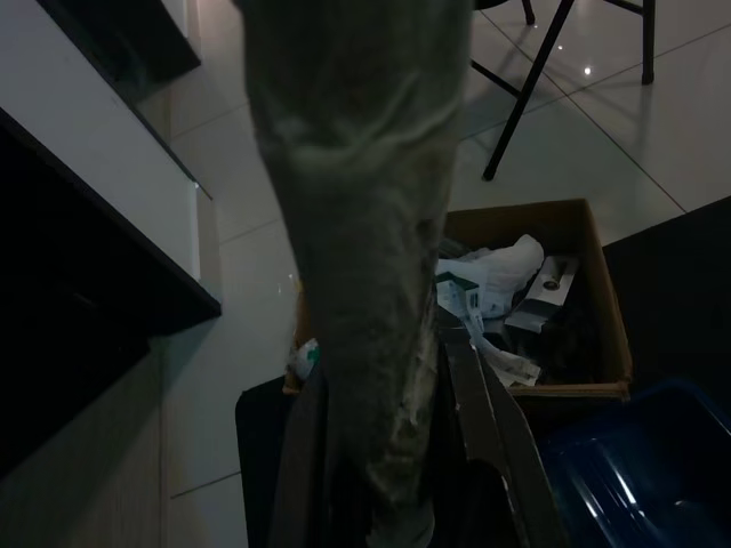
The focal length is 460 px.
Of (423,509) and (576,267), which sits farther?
(576,267)

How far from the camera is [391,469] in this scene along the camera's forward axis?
65 mm

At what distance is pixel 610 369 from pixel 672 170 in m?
0.481

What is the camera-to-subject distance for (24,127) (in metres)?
0.602

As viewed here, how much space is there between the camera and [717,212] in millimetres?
736

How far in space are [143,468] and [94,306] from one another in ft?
0.997

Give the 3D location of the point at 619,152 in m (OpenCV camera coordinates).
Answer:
(0.493, -0.234, 0.849)

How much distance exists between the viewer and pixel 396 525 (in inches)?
2.71

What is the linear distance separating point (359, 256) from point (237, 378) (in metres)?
0.822

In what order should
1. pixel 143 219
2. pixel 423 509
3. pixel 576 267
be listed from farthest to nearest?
pixel 143 219 → pixel 576 267 → pixel 423 509

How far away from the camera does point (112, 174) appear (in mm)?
768

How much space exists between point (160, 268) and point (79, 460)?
0.401 m

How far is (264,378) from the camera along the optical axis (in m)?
0.804

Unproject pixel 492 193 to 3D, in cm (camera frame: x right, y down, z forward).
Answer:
(25.4, -15.9, 87.4)

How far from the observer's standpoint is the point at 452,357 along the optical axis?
75 millimetres

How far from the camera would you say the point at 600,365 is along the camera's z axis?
1.902 ft

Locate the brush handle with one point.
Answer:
(372, 296)

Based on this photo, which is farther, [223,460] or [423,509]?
[223,460]

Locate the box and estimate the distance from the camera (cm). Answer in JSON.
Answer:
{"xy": [537, 308], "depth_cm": 62.6}
